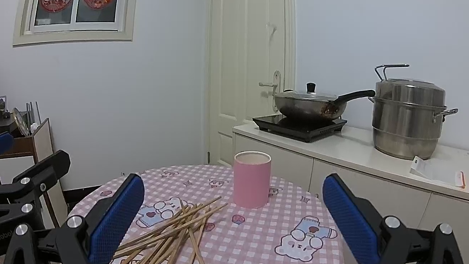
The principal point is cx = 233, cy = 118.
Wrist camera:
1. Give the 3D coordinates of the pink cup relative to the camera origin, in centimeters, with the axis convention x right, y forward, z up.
(4.0, 43.4, -10.9)
